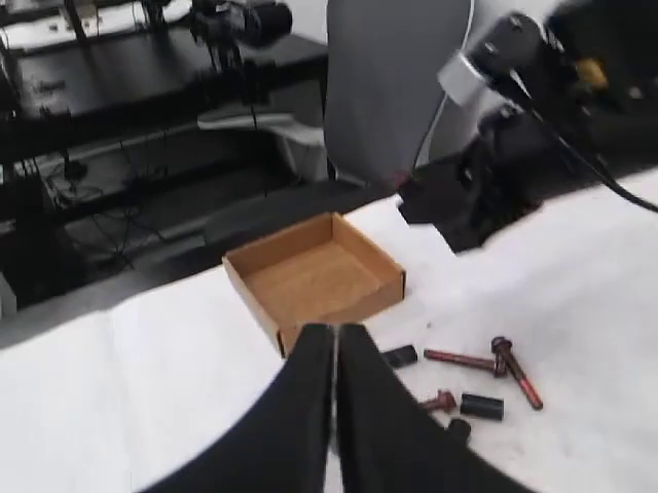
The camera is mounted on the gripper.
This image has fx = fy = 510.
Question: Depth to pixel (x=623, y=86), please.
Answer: About 267 millimeters.

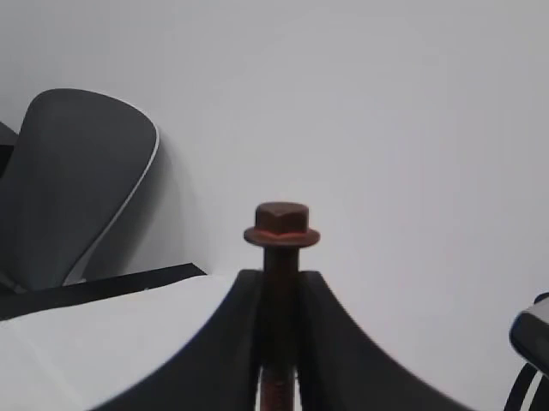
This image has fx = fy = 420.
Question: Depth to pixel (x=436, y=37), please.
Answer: About 614 millimeters.

